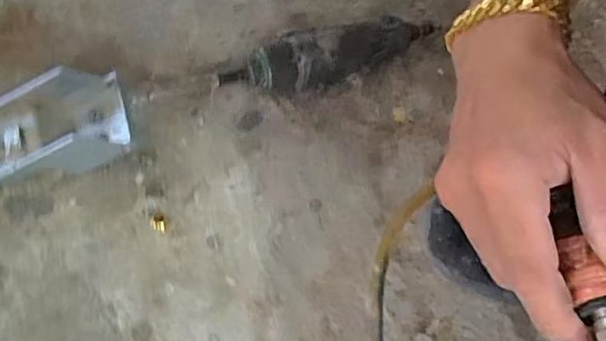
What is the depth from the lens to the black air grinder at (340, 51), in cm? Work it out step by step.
Edge pixels: (218, 74), (424, 37)
Actual size across the view ≈ 20.8 cm
Size in the image = √((424 - 218)² + (74 - 37)²) = 209 px
Focal length ≈ 540 px
Distance from the camera = focal length × actual size / size in the image = 540 × 20.8 / 209 = 53.7 cm
